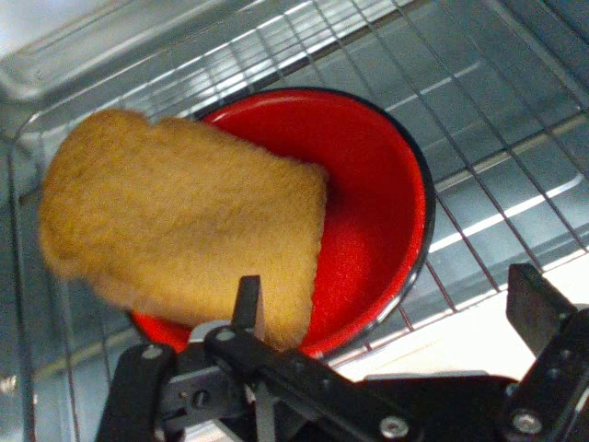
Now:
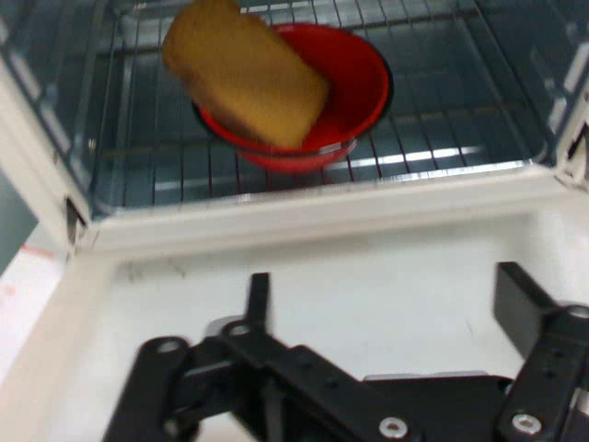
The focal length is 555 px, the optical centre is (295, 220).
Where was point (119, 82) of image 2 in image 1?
[36, 237]
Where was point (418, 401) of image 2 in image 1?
on the gripper
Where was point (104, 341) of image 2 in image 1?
out of view
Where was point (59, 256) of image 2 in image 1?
out of view
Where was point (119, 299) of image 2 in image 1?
out of view
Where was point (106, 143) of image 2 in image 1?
[38, 340]
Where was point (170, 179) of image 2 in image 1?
hidden
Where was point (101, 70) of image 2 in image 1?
[6, 232]
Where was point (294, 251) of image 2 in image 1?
out of view
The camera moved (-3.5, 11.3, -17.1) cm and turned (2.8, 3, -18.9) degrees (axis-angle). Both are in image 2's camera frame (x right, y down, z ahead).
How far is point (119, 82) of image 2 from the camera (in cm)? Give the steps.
Same point in image 1: (36, 237)
Lens distortion: small
Without the rotation = (36, 237) rotated by (-2.8, -3, 18.9) degrees = (5, 173)
Disparity in x = 5 − 119 = -114 px
Pixels from centre = 5 − 295 = -290 px
Depth = (focal length × move right − pixels from centre × move ahead) / disparity = (555 × (-3.5) − (-290) × (-17.1)) / (-114) = (-1942.5 − 4959) / (-114) = -6901.5 / (-114) = 60.5 cm
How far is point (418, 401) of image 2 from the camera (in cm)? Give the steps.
Same point in image 1: it moves with the camera, so can't triangulate
Estimated depth ≈ 11.2 cm
